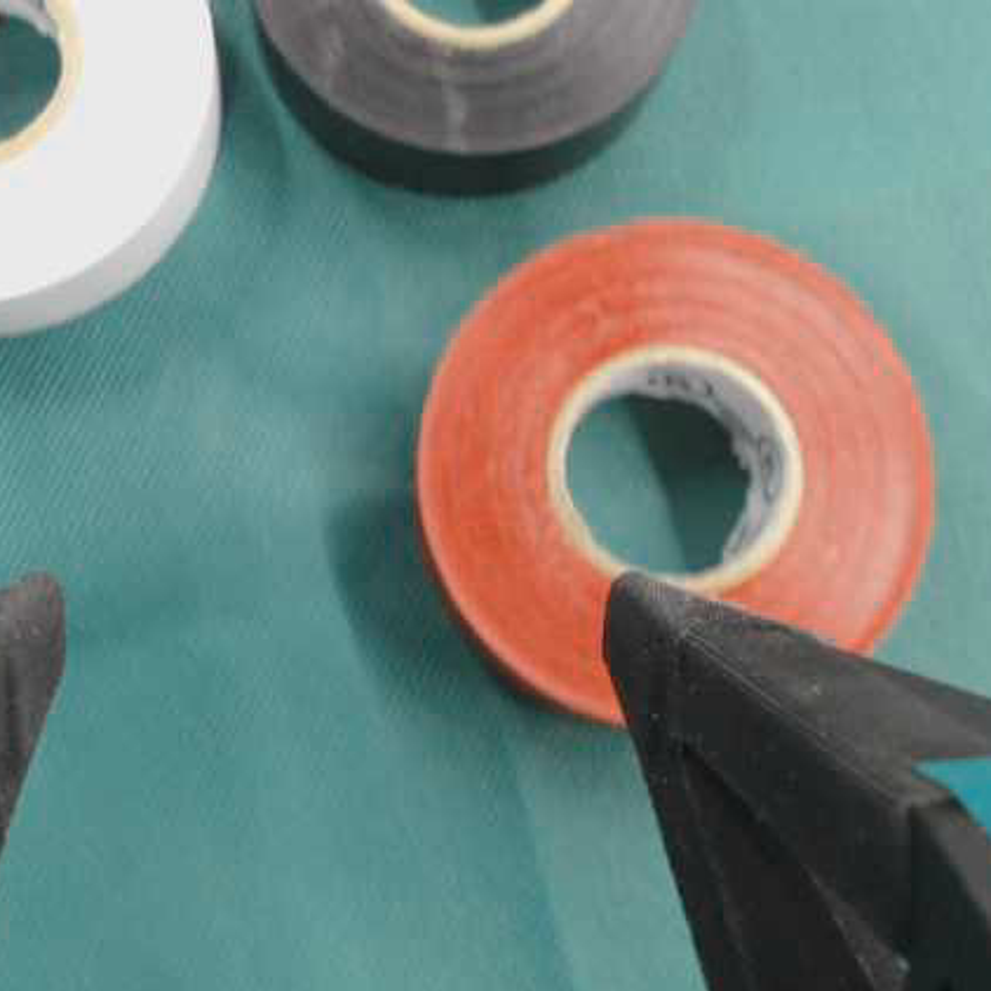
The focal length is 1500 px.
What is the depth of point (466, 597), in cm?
21.2
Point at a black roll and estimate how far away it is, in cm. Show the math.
Location: (433, 104)
Edges: (285, 96), (642, 96)
Apparent span = 642 - 285 = 357 px
Actual span: about 5.4 cm
Distance = focal length * actual span / apparent span = 1500 * 5.4 / 357 = 22.7 cm
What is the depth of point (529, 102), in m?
0.22
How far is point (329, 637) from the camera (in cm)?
23.0
